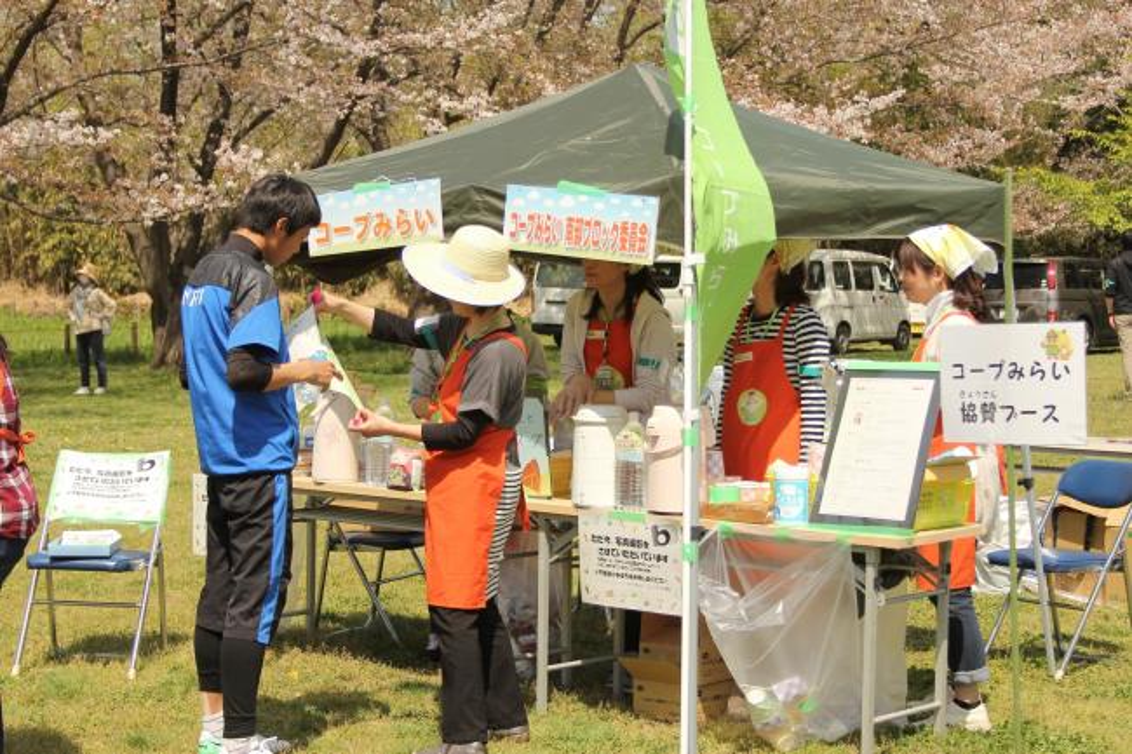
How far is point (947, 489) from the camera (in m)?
4.984
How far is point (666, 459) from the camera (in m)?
5.164
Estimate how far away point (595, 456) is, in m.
5.375
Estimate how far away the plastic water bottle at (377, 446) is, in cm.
602.0
